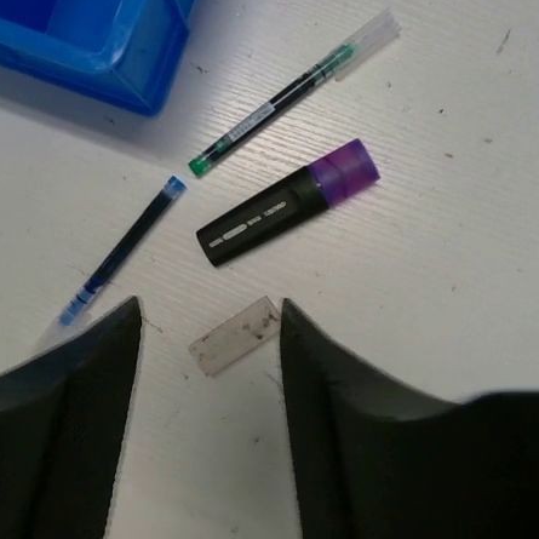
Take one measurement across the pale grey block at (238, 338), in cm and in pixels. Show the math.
Real size ≈ 2.2 cm
Edges: (226, 321), (248, 353)
Apparent size = √((248 − 226)² + (353 − 321)²) = 39 px
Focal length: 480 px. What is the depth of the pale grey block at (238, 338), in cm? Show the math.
Distance from the camera = focal length × real size / apparent size = 480 × 2.2 / 39 = 27.1 cm
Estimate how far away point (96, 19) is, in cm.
28.3
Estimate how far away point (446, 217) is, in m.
0.264
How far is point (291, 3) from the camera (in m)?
0.274
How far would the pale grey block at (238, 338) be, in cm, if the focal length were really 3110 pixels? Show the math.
Distance from the camera = focal length × real size / apparent size = 3110 × 2.2 / 39 = 175.4 cm
